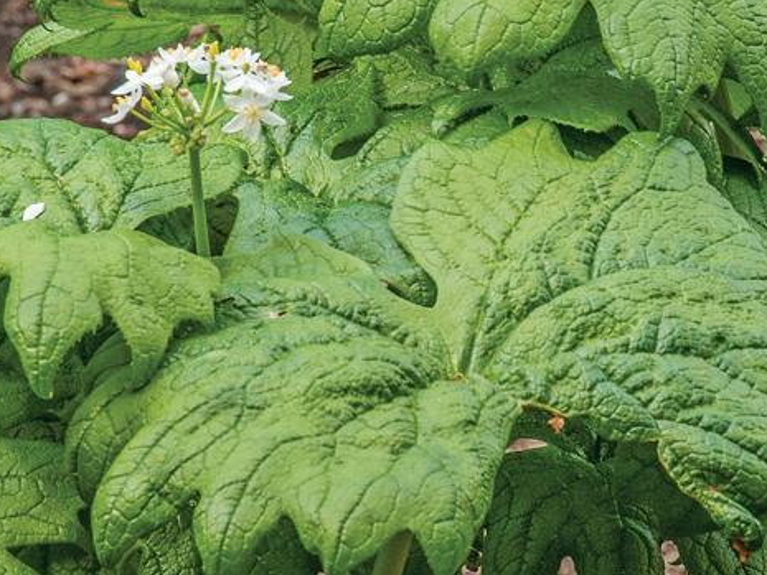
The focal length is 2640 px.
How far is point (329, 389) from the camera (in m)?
0.96
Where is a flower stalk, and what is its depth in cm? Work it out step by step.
Pixel: (202, 107)
Edge pixels: (193, 249), (236, 48)
Span in the image = sqrt((236 - 193)^2 + (249 - 48)^2) = 206 px
True span: about 8.1 cm
Distance from the camera = focal length * true span / span in the image = 2640 * 8.1 / 206 = 103.8 cm
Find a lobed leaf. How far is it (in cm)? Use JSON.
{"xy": [489, 348], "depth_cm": 101.5}
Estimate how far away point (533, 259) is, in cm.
103.3
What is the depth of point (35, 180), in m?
1.07
